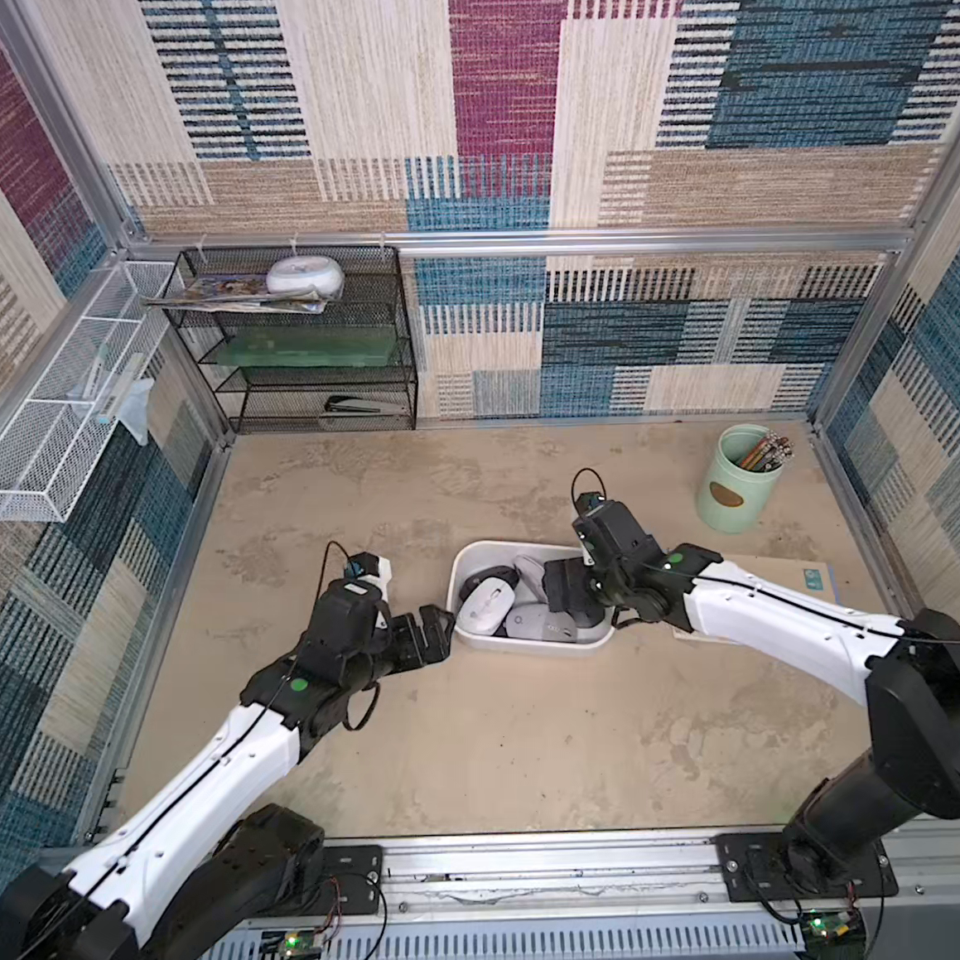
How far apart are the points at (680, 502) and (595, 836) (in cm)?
55.6
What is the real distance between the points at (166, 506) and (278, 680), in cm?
62.6
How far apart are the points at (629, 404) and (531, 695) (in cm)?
61.9
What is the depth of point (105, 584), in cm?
90.5
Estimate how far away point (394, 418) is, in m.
1.094
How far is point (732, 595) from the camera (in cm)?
57.6
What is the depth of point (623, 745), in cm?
85.4
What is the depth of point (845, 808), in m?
0.587
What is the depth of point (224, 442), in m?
1.228
